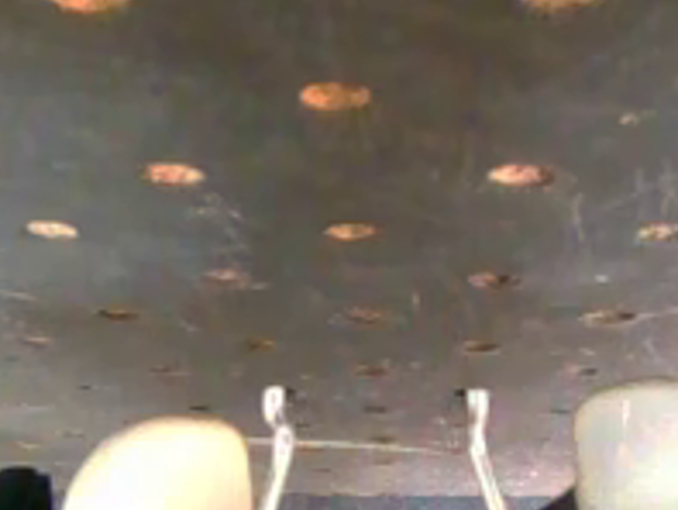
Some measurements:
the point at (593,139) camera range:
0.076 m
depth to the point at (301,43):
0.064 m
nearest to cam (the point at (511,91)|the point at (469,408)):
The point at (511,91)
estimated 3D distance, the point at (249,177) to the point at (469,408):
0.092 m
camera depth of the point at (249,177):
0.084 m
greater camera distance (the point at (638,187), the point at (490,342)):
The point at (490,342)
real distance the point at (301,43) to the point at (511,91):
0.014 m
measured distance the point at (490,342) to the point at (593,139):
0.058 m
